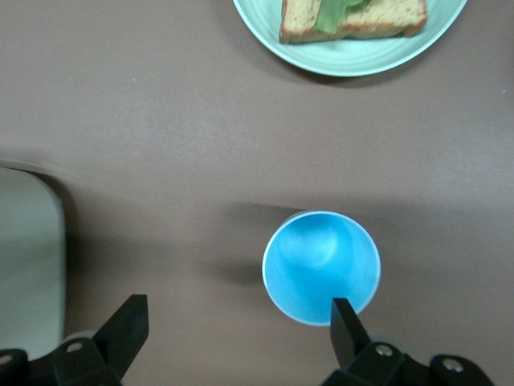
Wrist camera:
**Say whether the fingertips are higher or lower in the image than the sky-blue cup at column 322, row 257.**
The fingertips are lower in the image.

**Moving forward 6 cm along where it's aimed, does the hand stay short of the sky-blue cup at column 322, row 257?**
yes

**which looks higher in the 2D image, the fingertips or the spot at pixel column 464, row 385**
The fingertips are higher in the 2D image.

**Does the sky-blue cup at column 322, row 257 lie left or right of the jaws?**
Looks like right.

